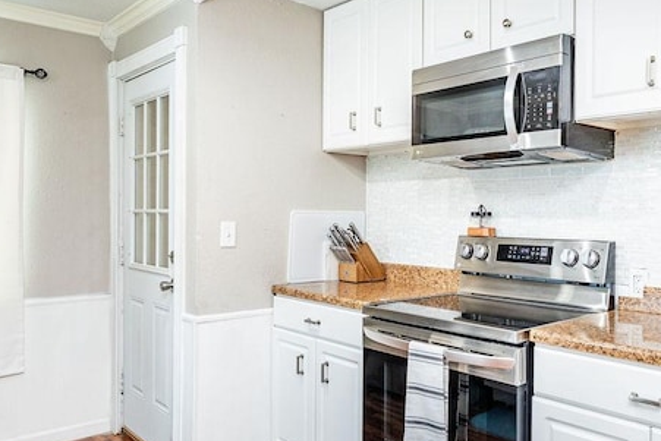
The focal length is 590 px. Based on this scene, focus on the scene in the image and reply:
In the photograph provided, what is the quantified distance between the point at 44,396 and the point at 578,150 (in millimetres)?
2943

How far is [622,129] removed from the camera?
6.88 ft

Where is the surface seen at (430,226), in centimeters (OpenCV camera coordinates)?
(48, 3, 285)

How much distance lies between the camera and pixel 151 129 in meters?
3.20

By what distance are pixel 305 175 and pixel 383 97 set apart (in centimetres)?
58

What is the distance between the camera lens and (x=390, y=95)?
2651 millimetres

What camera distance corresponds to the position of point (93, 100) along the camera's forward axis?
3.44 metres

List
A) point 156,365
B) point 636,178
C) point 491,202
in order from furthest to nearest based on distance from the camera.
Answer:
point 156,365 > point 491,202 > point 636,178

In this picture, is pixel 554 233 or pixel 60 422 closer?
pixel 554 233

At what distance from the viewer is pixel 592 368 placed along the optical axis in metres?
1.56

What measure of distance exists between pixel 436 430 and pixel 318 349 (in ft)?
2.63

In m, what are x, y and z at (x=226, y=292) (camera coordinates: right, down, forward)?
(-0.47, 0.33, 2.72)

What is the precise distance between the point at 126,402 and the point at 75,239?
94 cm

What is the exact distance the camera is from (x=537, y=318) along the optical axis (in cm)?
197

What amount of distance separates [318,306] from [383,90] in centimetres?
101

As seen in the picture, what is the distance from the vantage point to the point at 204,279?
266 cm

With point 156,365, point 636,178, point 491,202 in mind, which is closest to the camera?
point 636,178

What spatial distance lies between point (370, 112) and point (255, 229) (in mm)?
762

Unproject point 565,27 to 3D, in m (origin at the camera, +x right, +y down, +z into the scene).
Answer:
(0.79, -0.65, 1.98)

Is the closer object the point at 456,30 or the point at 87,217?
the point at 456,30

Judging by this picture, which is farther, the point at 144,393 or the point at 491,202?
the point at 144,393

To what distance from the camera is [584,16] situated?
193cm

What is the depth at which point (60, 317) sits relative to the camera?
3325 millimetres
